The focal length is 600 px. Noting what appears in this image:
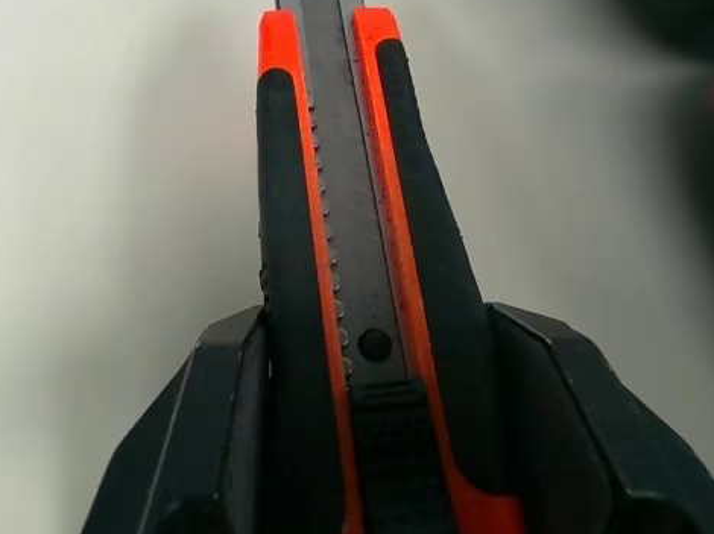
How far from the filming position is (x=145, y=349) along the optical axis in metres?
0.103

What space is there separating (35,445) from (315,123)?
0.073 m

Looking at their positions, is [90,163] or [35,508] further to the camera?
[90,163]

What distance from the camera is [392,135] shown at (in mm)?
104

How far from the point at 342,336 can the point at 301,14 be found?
7.2cm

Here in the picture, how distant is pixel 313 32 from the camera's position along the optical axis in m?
0.121

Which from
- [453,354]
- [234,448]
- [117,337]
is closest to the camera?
[234,448]

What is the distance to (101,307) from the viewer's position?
107mm

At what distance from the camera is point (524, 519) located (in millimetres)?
76

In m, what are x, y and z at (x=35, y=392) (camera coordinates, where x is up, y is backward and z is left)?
(-0.022, -0.099, 0.056)

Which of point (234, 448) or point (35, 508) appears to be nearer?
point (234, 448)

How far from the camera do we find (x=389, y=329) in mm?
89

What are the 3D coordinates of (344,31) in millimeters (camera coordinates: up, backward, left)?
(47, -121, 3)

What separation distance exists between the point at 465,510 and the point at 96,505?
0.044 metres

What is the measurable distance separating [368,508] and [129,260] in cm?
6.7

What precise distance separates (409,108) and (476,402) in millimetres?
54

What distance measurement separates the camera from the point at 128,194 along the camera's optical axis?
12.0cm

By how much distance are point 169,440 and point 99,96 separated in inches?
3.92

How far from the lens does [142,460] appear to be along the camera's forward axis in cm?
6.1

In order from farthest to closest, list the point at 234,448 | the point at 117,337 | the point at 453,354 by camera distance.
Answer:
the point at 117,337
the point at 453,354
the point at 234,448

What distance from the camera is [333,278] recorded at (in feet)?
0.307

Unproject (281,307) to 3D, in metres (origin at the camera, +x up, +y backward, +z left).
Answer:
(-0.006, -0.088, 0.011)

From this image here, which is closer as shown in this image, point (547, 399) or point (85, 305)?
point (547, 399)
